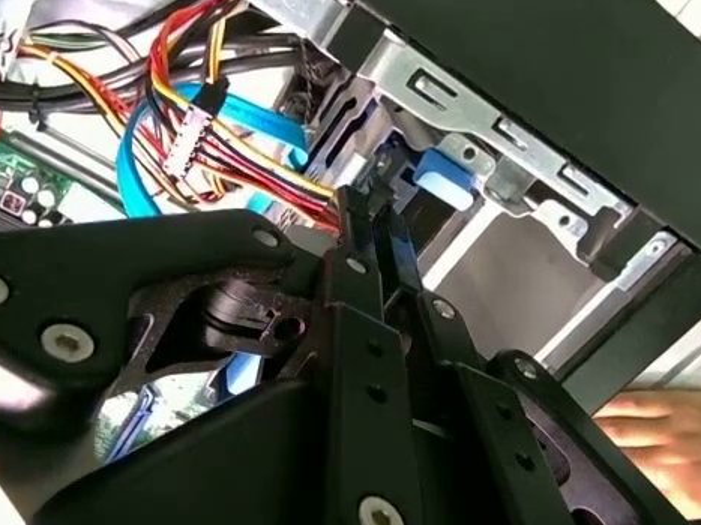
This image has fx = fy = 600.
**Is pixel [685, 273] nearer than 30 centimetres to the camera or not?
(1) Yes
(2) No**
(1)

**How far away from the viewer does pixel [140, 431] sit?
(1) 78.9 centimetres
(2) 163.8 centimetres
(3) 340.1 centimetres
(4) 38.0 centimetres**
(4)

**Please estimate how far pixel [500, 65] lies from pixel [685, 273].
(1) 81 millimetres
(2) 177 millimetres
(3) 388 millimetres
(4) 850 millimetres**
(1)

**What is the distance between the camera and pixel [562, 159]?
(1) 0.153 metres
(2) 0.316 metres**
(1)

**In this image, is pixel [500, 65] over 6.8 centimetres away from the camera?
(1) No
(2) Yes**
(2)

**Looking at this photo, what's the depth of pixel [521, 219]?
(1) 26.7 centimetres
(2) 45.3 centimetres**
(1)

